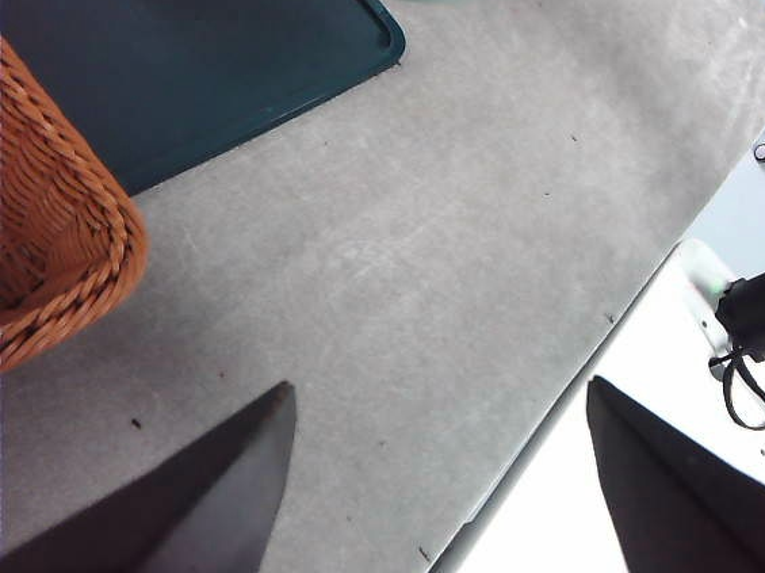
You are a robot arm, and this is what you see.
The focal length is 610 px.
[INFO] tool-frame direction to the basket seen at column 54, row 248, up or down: down
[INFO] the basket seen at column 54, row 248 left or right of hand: left
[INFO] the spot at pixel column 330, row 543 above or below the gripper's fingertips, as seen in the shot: below
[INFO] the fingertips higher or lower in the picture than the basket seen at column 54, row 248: lower
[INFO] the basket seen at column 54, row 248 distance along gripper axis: 0.150 m
